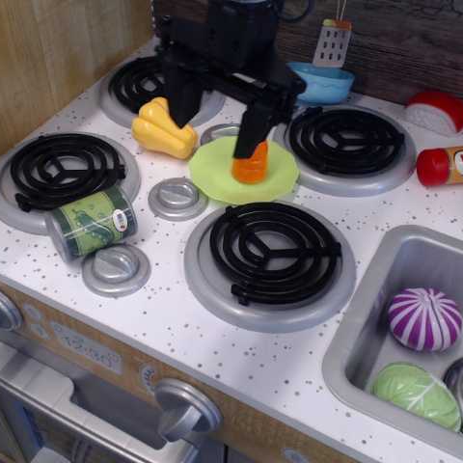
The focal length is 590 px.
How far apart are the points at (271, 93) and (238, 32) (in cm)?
4.3
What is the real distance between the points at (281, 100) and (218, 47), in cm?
5.1
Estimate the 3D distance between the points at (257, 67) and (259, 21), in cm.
2.7
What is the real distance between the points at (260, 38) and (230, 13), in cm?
3.1
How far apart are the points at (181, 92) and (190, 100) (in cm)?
2.1
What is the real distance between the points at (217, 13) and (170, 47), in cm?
5.9
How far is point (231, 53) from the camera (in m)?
0.340
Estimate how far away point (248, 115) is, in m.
0.360
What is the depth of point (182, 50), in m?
0.367
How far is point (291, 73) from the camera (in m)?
0.349
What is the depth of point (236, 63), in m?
0.343
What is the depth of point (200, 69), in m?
0.370
